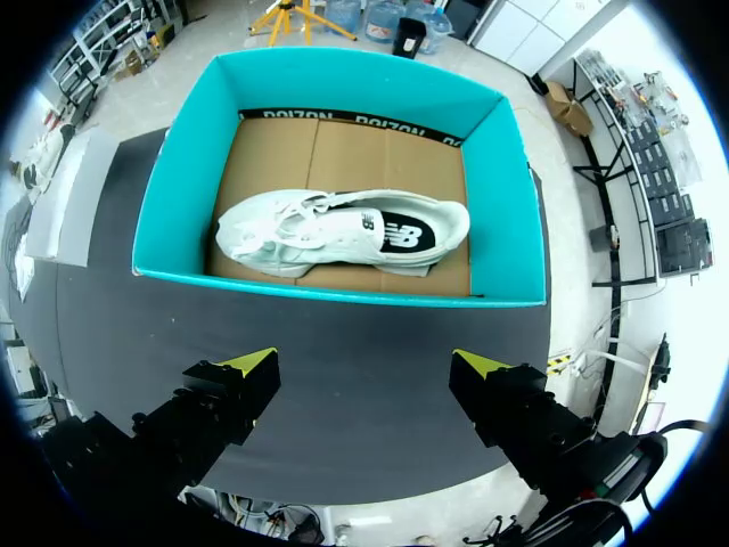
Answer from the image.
Query: How do the teal shoebox @ (343,68) and the spot at (237,450) compare, which is closer to the camera? Answer in a sentence.
Result: From the camera's viewpoint, the closer of the teal shoebox @ (343,68) and the spot at (237,450) is the teal shoebox @ (343,68).
Query: depth from camera for the spot at (568,258)
A rough figure will do. Answer in a sentence.
Result: Seen from the camera, the spot at (568,258) lies at a depth of 133 centimeters.
Query: What is the depth value of the spot at (363,172)? A rough figure will do. Answer in a sentence.
Result: Measured from the camera, the spot at (363,172) is 34 centimeters away.
Query: quick q: the spot at (466,158) farther from cam than the spot at (513,177)?
Result: Yep
